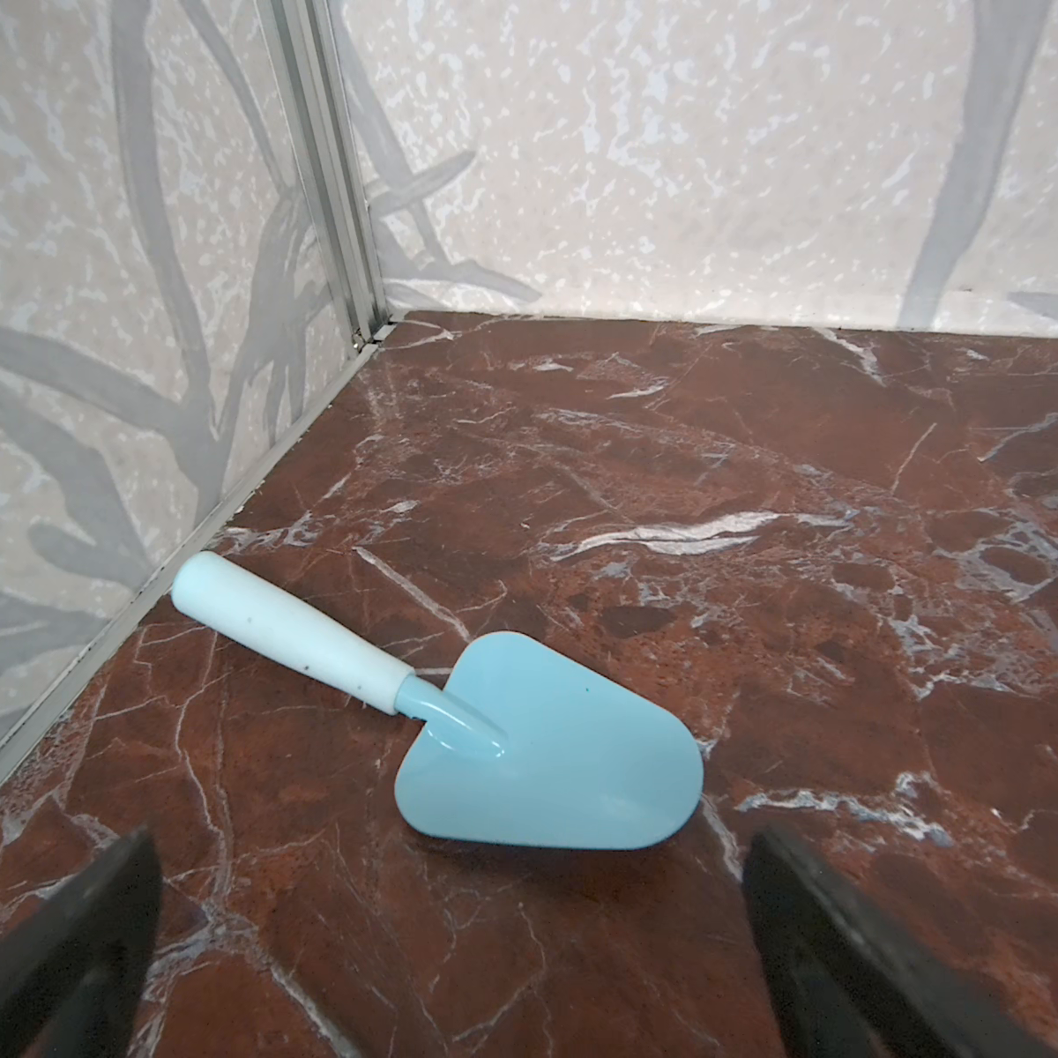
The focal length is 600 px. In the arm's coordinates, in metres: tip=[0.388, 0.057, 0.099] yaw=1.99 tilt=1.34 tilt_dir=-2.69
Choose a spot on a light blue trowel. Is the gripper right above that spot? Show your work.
Light blue trowel: pixel (546, 741)
Going straight down, the gripper lands at: (491, 1026)
Offset right in the picture ≈ 0.023 m
Offset up in the picture ≈ 0.065 m
Picture right, in the arm's axes = (cos(yaw), sin(yaw)) = (cos(1.99), sin(1.99)) = (-0.407, 0.913)
Picture up, in the arm's axes = (-sin(yaw), cos(yaw)) = (-0.913, -0.407)
Move = offset right × picture right + offset up × picture up = 0.023 × (-0.407, 0.913) + 0.065 × (-0.913, -0.407) = (-0.069, -0.005) m
Target = tip + move = (0.388, 0.057) + (-0.069, -0.005) = (0.319, 0.052) m
Distance to move = √((-0.069)² + (-0.005)²) = 0.069 m
Lined up (within 0.02 m)? 0.069 ≥ 0.02, so no
